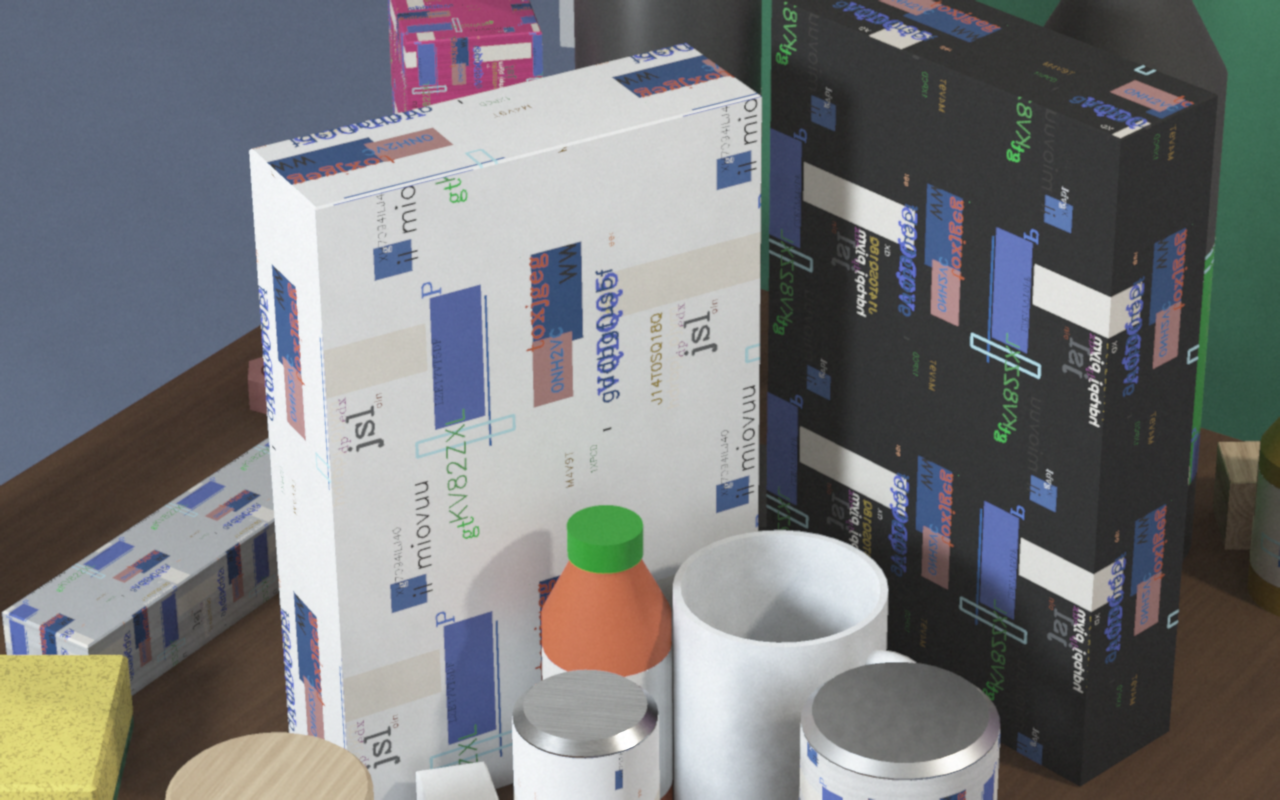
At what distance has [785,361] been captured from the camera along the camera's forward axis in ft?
5.09

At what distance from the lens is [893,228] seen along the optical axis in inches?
57.97

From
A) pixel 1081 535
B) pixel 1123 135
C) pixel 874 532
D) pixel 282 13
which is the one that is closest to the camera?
pixel 1123 135

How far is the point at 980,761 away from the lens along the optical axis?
4.422 feet

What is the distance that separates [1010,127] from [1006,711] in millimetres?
264

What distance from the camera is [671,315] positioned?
1.45m

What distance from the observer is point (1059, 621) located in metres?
1.48

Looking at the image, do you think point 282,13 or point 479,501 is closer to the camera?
point 479,501

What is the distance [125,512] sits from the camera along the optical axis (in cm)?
170.4

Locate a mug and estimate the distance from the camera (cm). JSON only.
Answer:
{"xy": [758, 681], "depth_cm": 142.2}

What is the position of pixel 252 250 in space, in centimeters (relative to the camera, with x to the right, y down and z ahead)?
(-38.6, -14.9, 365.9)

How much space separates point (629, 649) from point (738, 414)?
0.378ft

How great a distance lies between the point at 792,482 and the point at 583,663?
17.9cm

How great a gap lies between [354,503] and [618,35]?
355 mm

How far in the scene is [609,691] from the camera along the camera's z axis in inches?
52.63

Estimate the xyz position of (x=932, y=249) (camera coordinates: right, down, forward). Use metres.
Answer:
(0.116, -0.060, 1.460)

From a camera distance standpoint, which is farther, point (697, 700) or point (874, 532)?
point (874, 532)

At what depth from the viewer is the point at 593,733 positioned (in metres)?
1.31
